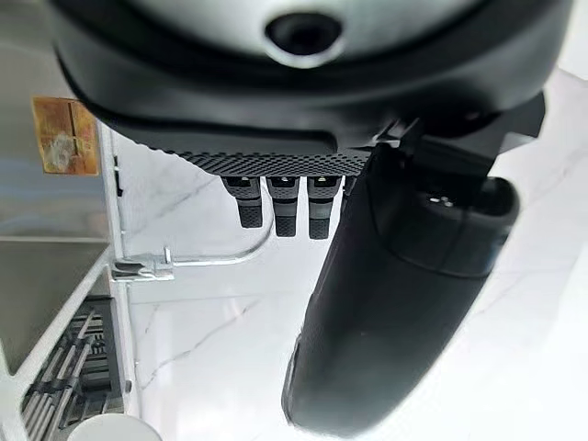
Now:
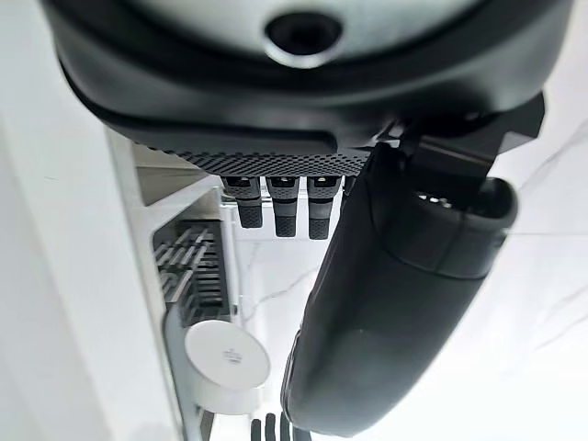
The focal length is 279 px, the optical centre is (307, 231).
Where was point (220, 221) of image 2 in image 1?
[110, 299]
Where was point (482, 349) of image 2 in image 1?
hidden
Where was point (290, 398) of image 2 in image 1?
on the gripper
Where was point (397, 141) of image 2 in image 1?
on the gripper
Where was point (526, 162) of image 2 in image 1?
hidden
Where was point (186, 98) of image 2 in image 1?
on the gripper
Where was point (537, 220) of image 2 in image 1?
hidden
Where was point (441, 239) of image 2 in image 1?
on the gripper
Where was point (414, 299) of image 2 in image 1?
on the gripper
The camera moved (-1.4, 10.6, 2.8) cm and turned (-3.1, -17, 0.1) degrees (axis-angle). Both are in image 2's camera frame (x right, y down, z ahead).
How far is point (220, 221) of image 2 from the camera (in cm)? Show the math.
Same point in image 1: (110, 299)
Lens distortion: small
Corrected for the turn = (110, 299) rotated by (3.1, 17, -0.1) degrees = (217, 275)
Disparity in y = 275 - 221 = 54 px
Pixels from centre = 275 - 231 = 44 px
Depth = (focal length * move down - pixels from centre * move ahead) / disparity = (279 * 10.6 - 44 * 2.8) / 54 = (2957.4 - 123.2) / 54 = 2834.2 / 54 = 52.5 cm
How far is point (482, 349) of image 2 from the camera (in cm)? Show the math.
Same point in image 1: hidden, so can't triangulate
Depth: about 87.7 cm
